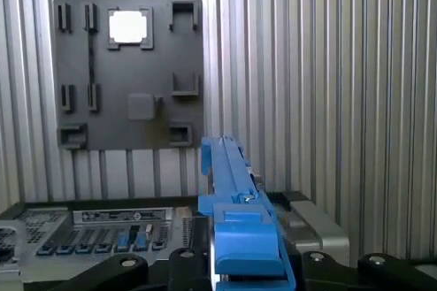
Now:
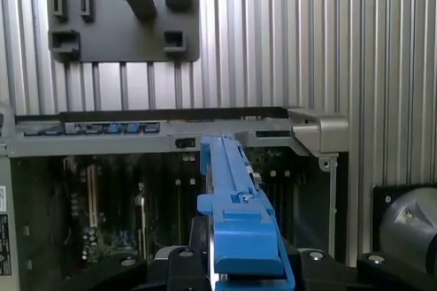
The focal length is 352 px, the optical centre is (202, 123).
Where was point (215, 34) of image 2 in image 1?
[219, 121]
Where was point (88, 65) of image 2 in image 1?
[95, 152]
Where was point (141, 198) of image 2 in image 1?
out of view
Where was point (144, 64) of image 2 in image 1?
[150, 150]
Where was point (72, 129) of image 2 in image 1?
[80, 218]
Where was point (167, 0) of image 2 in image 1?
[172, 96]
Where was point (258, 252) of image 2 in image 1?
moved
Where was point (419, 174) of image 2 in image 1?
[419, 249]
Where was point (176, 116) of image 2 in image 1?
[181, 203]
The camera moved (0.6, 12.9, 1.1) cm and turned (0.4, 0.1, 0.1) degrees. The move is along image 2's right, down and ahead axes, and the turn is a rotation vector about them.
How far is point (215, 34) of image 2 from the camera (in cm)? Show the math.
Same point in image 1: (219, 121)
Lens distortion: small
With the camera's turn undone = (219, 121) rotated by (-0.4, -0.1, -0.1) degrees = (218, 123)
Parallax in y = 123 - 34 = 89 px
Pixels from centre = 123 - 123 = 0 px
Depth = (focal length · move down - pixels from centre · move ahead) / parallax = (352 · 12.9 - 0 · 1.1) / 89 = (4540.8 - 0) / 89 = 4540.8 / 89 = 51.0 cm
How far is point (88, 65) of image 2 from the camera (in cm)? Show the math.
Same point in image 1: (95, 152)
Lens distortion: small
With the camera's turn undone = (95, 152) rotated by (-0.4, -0.1, -0.1) degrees = (94, 155)
Parallax in y = 155 - 65 = 90 px
Pixels from centre = 155 - 123 = 32 px
Depth = (focal length · move down - pixels from centre · move ahead) / parallax = (352 · 12.9 - 32 · 1.1) / 90 = (4540.8 - 35.2) / 90 = 4505.6 / 90 = 50.1 cm
